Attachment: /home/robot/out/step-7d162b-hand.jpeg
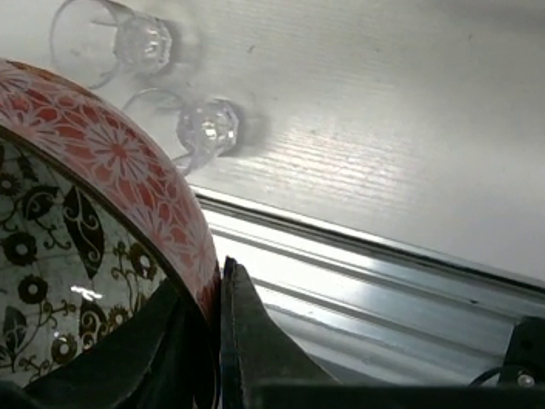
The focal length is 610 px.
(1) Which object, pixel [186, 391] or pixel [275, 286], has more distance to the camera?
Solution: pixel [275, 286]
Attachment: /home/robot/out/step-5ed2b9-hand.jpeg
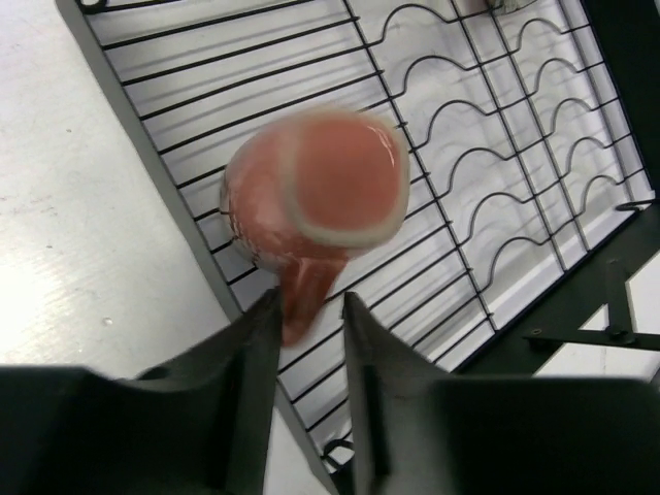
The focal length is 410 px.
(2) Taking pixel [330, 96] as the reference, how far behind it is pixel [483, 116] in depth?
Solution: 2 inches
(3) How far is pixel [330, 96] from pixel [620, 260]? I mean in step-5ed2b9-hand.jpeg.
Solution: 9 inches
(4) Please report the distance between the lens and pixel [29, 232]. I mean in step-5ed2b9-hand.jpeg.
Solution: 7 inches
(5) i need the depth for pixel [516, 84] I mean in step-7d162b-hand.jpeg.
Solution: 14 inches
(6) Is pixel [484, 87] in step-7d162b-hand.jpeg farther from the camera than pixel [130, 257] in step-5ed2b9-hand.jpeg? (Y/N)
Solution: Y
